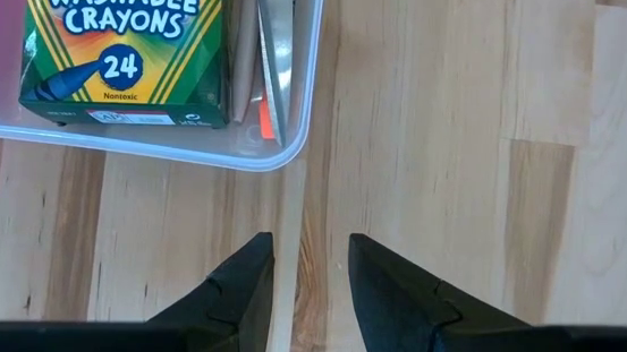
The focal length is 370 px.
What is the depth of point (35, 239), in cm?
15.5
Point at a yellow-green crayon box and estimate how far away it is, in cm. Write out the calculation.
Position in the image: (126, 61)
Opposite edges: (23, 50), (226, 54)
Size in the image = sqrt((226 - 23)**2 + (54 - 50)**2) = 203 px
True size ~ 7.0 cm
Distance = focal length * true size / size in the image = 370 * 7.0 / 203 = 12.8 cm
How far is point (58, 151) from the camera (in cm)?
15.7
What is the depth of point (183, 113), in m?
0.136
